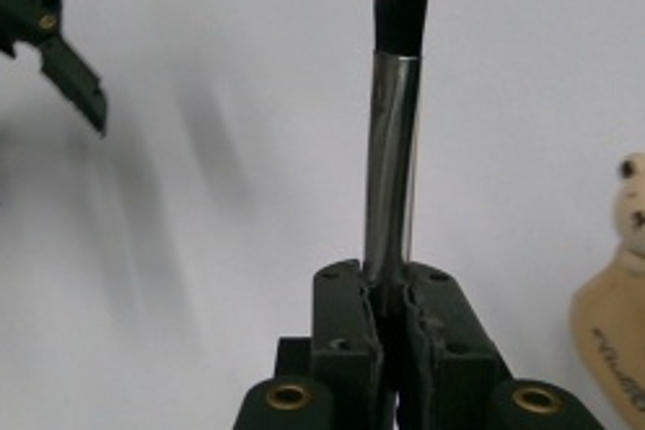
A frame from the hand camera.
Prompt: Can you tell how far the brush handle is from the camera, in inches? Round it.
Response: 3 in

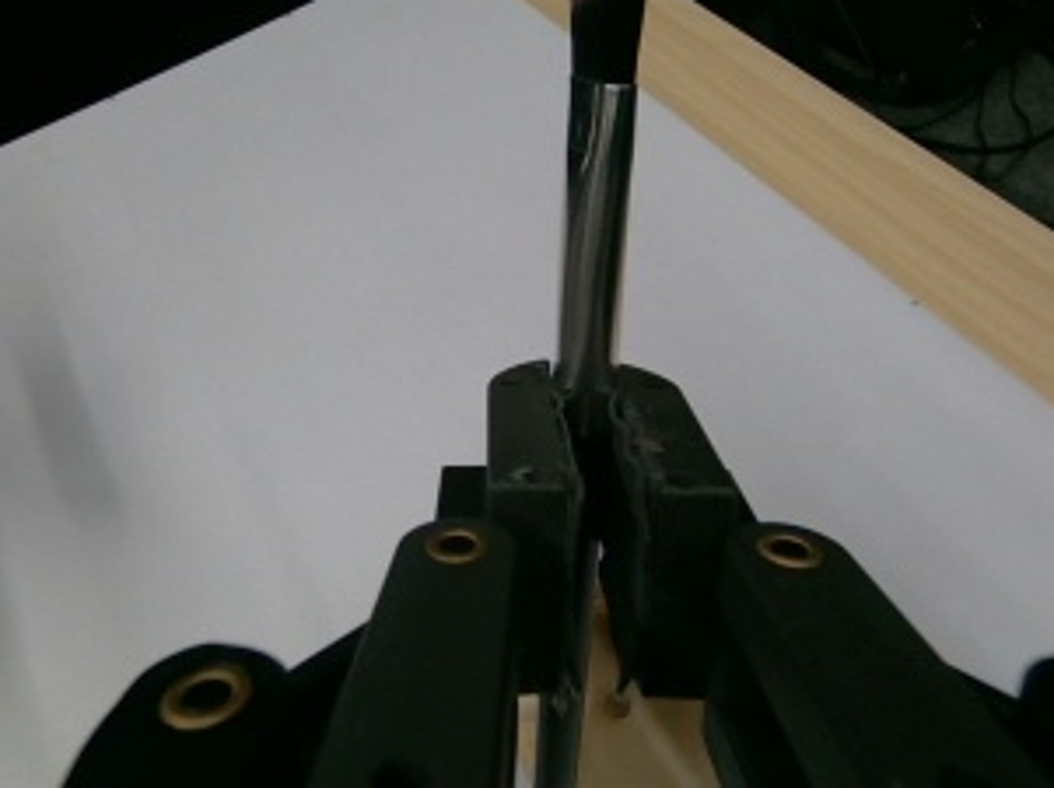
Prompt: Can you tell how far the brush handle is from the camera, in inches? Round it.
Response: 3 in

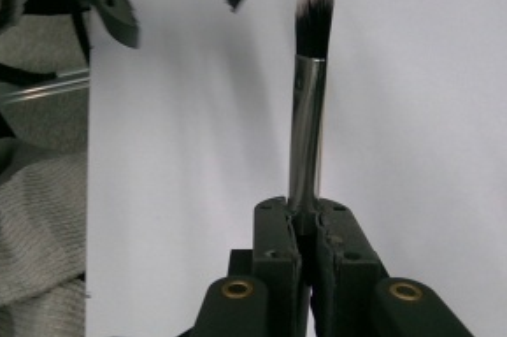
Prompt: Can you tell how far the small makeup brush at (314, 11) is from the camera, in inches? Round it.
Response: 3 in

